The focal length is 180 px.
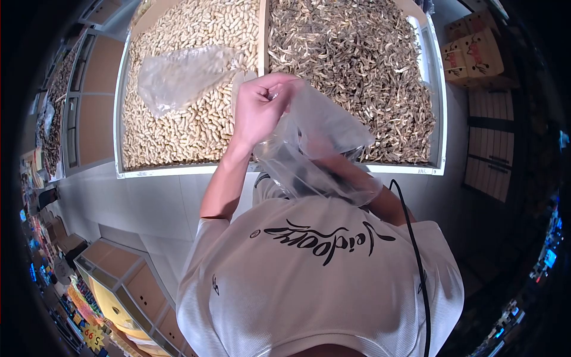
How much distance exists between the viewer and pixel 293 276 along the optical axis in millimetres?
194

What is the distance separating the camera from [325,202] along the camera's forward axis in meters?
0.365

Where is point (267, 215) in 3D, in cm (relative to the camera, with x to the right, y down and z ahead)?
(-5.1, 4.5, 32.1)

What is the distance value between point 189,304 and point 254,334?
4.09 inches

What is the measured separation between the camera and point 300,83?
205 mm

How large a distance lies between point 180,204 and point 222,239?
1800mm

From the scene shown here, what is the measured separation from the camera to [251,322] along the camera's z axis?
14.7 cm

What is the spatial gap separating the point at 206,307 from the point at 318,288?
5.53 inches

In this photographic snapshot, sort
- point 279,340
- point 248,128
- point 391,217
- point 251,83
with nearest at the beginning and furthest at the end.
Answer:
point 279,340 → point 251,83 → point 248,128 → point 391,217

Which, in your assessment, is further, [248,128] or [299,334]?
[248,128]

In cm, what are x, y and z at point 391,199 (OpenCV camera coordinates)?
(24.6, 2.4, 42.7)

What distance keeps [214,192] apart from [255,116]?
0.176m

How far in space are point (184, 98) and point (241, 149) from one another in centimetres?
41.1

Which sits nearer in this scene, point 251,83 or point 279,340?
point 279,340

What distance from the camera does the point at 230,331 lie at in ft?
0.471

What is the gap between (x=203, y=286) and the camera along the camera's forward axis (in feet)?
0.637

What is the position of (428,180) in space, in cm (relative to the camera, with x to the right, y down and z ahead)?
(162.5, -12.2, 180.8)

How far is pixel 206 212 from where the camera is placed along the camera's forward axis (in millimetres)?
344

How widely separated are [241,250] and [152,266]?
10.636ft

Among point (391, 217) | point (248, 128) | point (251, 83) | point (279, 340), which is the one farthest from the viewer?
point (391, 217)

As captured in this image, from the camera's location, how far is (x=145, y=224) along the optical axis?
1816 mm

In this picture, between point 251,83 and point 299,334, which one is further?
point 251,83

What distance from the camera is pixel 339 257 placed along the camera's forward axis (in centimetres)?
21.7
